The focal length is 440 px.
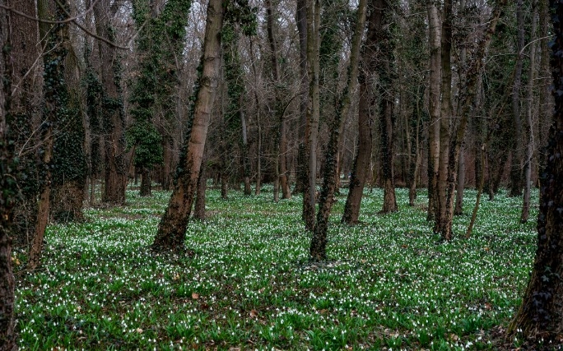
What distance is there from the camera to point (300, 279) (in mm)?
8617

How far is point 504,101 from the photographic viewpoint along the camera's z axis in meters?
12.1

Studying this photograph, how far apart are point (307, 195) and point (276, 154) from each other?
44.7 feet

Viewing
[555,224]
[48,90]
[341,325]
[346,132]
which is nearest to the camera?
[555,224]

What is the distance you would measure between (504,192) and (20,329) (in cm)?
4137

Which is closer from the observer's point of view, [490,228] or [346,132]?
[490,228]

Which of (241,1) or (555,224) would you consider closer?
(555,224)

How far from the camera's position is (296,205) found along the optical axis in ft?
89.2

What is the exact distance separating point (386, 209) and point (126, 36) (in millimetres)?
17673

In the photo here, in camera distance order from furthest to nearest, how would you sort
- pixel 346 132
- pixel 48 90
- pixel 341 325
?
1. pixel 346 132
2. pixel 48 90
3. pixel 341 325

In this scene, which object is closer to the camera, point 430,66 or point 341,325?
point 341,325

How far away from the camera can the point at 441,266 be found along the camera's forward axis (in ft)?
33.6

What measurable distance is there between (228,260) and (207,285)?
7.06ft

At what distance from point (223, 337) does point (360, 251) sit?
6649mm

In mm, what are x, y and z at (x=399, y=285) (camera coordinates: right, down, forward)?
(2287, 2136, 8555)

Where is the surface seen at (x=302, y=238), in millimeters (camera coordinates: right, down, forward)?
(647, 1955, 13625)

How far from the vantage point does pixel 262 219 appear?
63.4 feet

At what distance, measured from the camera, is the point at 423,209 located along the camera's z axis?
24859mm

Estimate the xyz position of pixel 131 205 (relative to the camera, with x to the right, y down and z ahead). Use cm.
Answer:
(-884, 174, 2600)

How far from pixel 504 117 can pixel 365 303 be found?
100ft

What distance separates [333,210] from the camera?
81.0ft

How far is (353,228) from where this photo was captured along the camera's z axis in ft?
52.6

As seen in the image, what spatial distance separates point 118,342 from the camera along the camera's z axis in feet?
18.0
